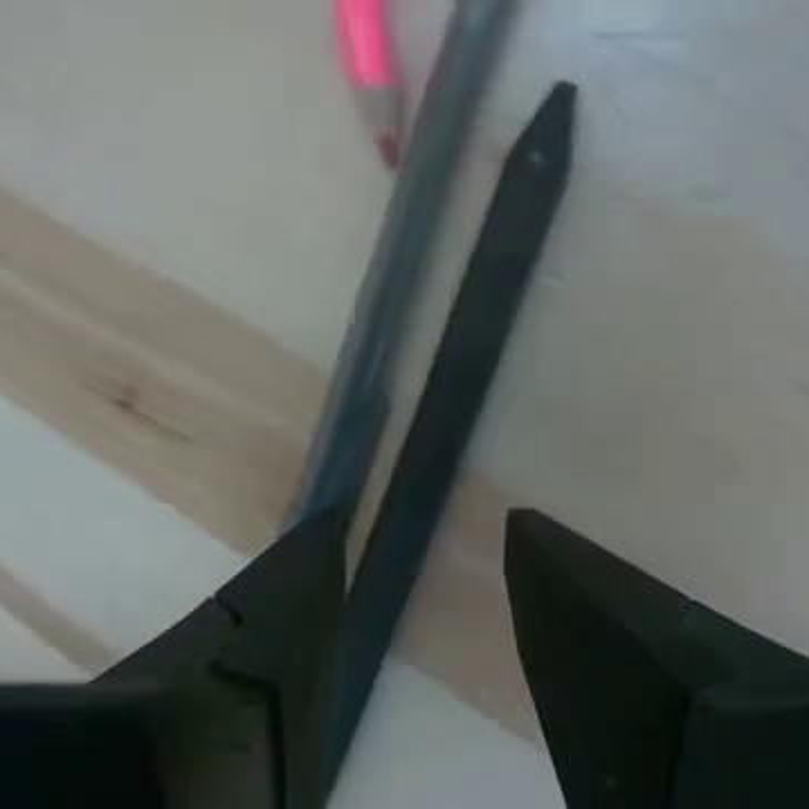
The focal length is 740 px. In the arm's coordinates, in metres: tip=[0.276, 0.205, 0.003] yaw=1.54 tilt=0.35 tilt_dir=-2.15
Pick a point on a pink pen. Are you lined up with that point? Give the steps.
Pink pen: at (367, 52)
Going straight down, the gripper lands at: (449, 506)
Offset right in the picture ≈ -0.016 m
Offset up in the picture ≈ 0.074 m
Picture right, in the arm's axes = (cos(yaw), sin(yaw)) = (cos(1.54), sin(1.54)) = (0.031, 1.000)
Picture up, in the arm's axes = (-sin(yaw), cos(yaw)) = (-1.000, 0.031)
Move = offset right * picture right + offset up * picture up = -0.016 * (0.031, 1.000) + 0.074 * (-1.000, 0.031) = (-0.074, -0.014) m
New position = tip + move = (0.276, 0.205) + (-0.074, -0.014) = (0.202, 0.191) m
Distance to move = sqrt((-0.074)^2 + (-0.014)^2) = 0.075 m
Lined up (within 0.02 m)? 0.075 >= 0.02, so no
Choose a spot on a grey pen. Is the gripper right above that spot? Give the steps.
Grey pen: at (358, 401)
Going straight down, the gripper lands at: (449, 506)
Offset right in the picture ≈ -0.018 m
Offset up in the picture ≈ 0.016 m
Picture right, in the arm's axes = (cos(yaw), sin(yaw)) = (cos(1.54), sin(1.54)) = (0.031, 1.000)
Picture up, in the arm's axes = (-sin(yaw), cos(yaw)) = (-1.000, 0.031)
Move = offset right * picture right + offset up * picture up = -0.018 * (0.031, 1.000) + 0.016 * (-1.000, 0.031) = (-0.017, -0.018) m
New position = tip + move = (0.276, 0.205) + (-0.017, -0.018) = (0.259, 0.187) m
Distance to move = sqrt((-0.017)^2 + (-0.018)^2) = 0.025 m
Lined up (within 0.02 m)? 0.025 >= 0.02, so no
